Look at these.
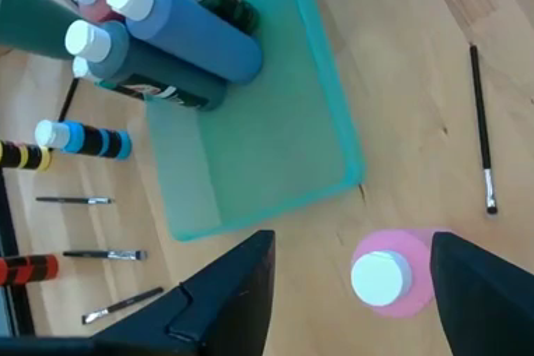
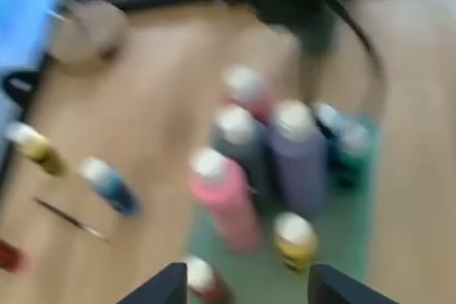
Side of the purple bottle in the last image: right.
